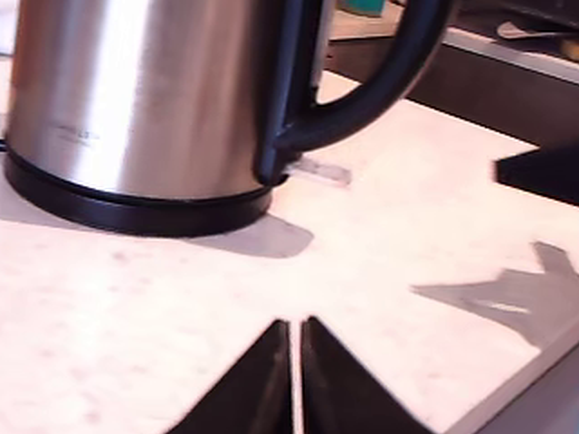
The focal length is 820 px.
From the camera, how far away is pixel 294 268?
1.350ft

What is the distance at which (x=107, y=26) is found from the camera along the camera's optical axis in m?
0.372

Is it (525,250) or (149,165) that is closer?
(149,165)

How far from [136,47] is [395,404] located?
0.991 ft

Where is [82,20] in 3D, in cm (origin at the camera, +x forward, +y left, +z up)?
(37.4, 9.6, 9.1)

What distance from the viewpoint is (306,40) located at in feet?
1.289

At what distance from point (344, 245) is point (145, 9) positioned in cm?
17.0

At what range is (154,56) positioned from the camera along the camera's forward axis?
1.231 feet

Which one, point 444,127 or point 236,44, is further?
point 444,127

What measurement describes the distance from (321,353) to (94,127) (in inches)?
11.61

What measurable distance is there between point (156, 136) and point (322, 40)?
9.6 cm

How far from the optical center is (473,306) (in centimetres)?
41.4

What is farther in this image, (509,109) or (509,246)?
(509,109)

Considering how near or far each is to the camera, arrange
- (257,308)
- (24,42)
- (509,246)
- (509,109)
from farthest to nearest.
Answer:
1. (509,109)
2. (509,246)
3. (24,42)
4. (257,308)

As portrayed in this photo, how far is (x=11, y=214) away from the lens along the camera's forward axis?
0.404 m

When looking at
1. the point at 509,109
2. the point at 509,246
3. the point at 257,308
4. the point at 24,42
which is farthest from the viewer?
the point at 509,109

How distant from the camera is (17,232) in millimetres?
386

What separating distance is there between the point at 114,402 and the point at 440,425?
120mm

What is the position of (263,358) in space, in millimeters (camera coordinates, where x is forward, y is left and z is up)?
(116, 4, -20)

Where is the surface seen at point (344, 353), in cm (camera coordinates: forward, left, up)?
(11.8, -0.8, -2.0)

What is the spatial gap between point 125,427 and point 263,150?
0.179m

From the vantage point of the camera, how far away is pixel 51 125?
0.398 metres

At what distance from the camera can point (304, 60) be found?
39.7 cm
